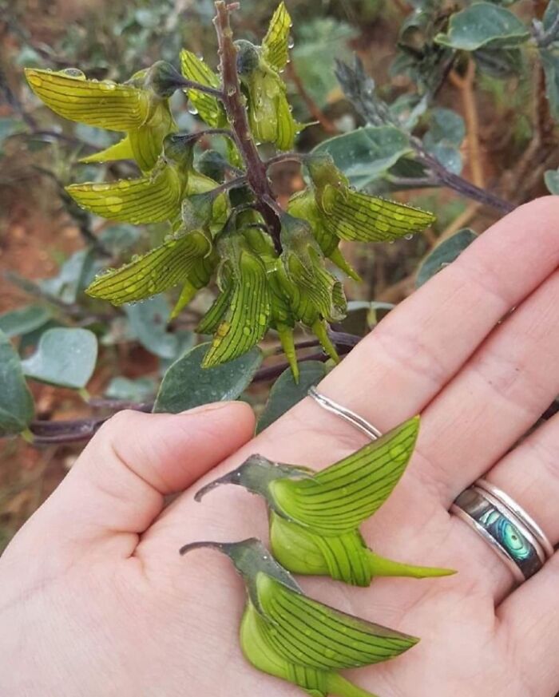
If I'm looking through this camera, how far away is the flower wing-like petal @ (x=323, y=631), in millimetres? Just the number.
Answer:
215
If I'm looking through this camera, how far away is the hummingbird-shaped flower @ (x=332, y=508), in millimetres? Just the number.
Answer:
215
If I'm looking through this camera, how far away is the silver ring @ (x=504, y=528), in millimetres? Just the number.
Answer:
257
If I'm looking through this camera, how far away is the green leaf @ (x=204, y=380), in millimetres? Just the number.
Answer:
270
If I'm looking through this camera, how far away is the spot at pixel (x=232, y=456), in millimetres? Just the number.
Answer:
251
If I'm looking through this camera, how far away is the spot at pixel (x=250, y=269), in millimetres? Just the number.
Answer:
218
